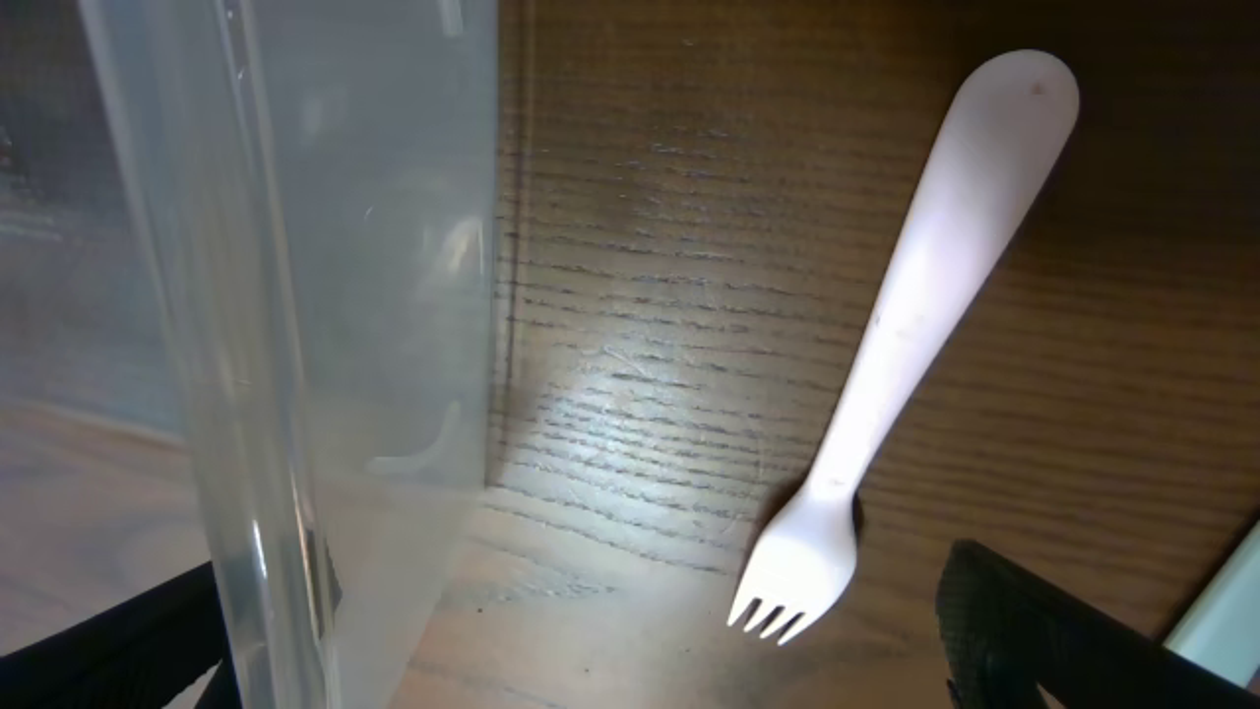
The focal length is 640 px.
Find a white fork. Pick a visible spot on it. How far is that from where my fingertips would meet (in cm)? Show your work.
Where the fingertips would meet: pixel (622, 586), depth ≈ 9.5 cm
White fork: pixel (896, 355), depth ≈ 14.2 cm
Forward = object depth − fingertip depth = 14.2 − 9.5 = 4.7 cm
Right of the fingertips ≈ 6.1 cm
Down from the fingertips ≈ -3.4 cm
Distance = √(forward² + right² + down²) = √(4.7² + 6.1² + (-3.4)²) = 8.4 cm
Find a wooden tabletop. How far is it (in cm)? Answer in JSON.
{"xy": [650, 235], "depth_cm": 14.4}
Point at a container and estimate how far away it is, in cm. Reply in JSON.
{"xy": [296, 296], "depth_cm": 16.0}
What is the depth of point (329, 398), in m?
0.171
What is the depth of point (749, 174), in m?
0.135
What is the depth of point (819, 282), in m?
0.141
